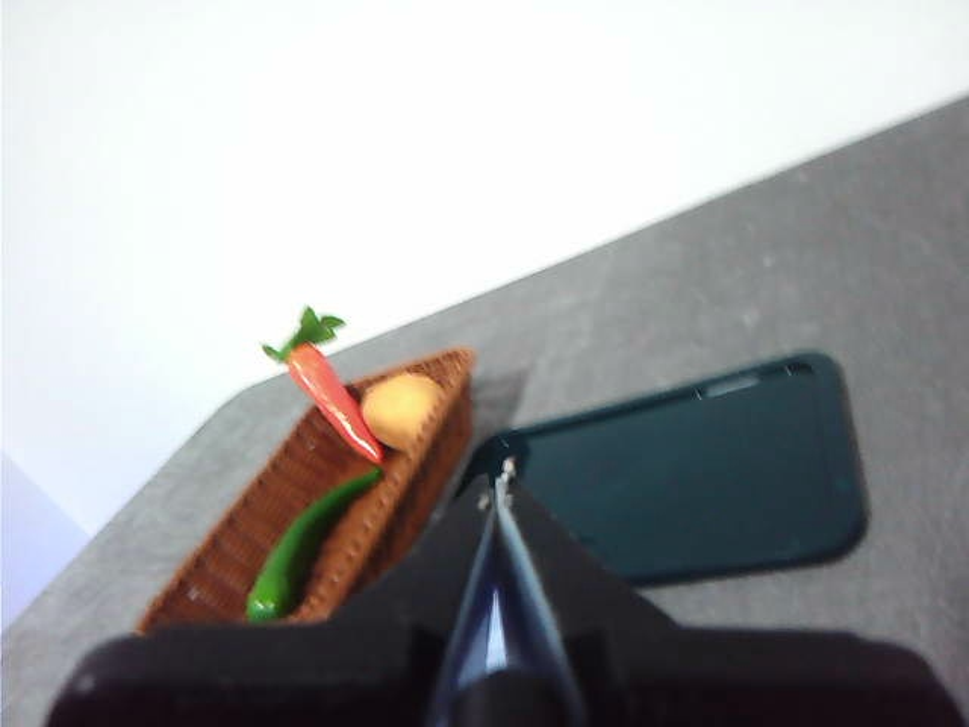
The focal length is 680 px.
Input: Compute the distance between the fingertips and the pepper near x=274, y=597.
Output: About 40.0 cm.
